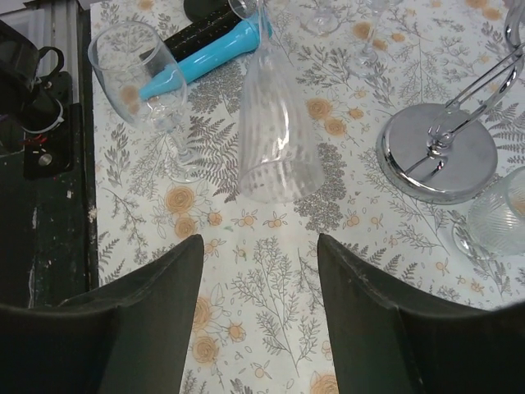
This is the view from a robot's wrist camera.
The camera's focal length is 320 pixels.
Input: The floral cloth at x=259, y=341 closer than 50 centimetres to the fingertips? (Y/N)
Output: Y
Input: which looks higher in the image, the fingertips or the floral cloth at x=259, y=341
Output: the fingertips
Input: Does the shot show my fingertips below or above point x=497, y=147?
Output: below
